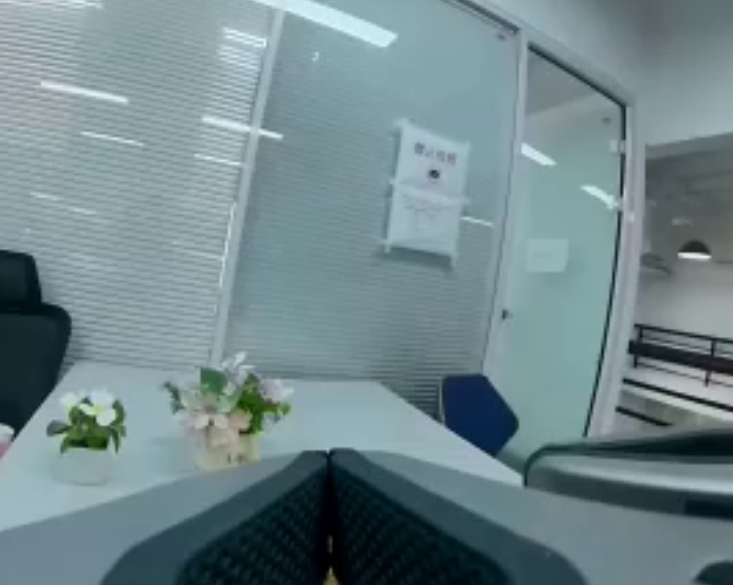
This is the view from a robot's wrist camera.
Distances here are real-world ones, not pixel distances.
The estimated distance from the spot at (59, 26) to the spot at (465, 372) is 1.968 m.
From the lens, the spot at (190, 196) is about 1.189 m away.
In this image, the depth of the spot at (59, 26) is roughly 0.921 m.
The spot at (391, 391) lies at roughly 1.431 m from the camera.
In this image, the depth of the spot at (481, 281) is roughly 1.749 m.
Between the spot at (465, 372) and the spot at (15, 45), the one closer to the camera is the spot at (15, 45).
